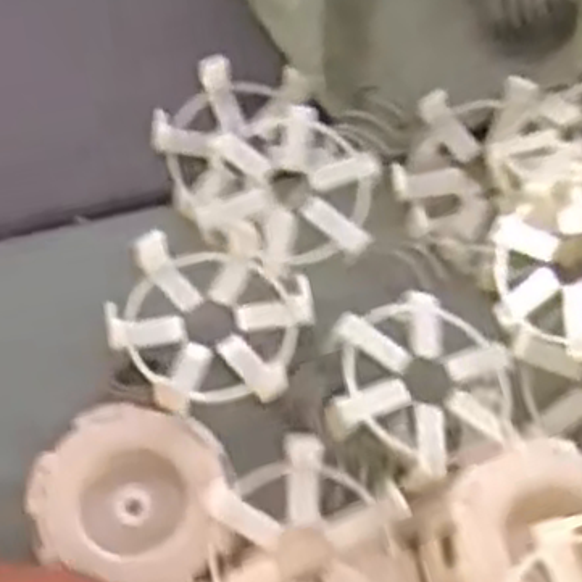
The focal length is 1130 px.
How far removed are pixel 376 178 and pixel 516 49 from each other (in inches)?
3.03

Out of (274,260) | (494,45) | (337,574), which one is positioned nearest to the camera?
(337,574)

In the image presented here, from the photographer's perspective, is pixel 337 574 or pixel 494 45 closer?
pixel 337 574

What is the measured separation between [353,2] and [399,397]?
0.515 feet

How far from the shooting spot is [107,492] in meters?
0.329

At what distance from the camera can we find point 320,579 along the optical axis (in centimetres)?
31.2

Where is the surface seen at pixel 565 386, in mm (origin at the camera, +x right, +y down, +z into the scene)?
(84, 29, 356)

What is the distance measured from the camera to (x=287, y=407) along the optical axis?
33.4 centimetres

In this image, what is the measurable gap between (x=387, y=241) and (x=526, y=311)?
5.2 centimetres

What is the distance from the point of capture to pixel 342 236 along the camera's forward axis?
0.365 meters

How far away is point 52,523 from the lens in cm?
32.0

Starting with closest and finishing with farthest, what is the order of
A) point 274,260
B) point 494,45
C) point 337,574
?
point 337,574
point 274,260
point 494,45

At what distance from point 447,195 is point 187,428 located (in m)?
0.119

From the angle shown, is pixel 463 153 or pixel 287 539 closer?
pixel 287 539

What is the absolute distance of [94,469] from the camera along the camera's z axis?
328mm

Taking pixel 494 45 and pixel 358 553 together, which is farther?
pixel 494 45

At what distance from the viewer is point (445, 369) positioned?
0.340 metres

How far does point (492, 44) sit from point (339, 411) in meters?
0.155

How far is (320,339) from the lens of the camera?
13.57 inches

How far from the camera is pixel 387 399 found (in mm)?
330

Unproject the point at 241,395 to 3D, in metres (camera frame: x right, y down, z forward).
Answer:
(-0.015, 0.031, 0.333)

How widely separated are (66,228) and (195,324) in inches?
2.72

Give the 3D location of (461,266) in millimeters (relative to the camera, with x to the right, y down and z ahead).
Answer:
(55, -8, 372)
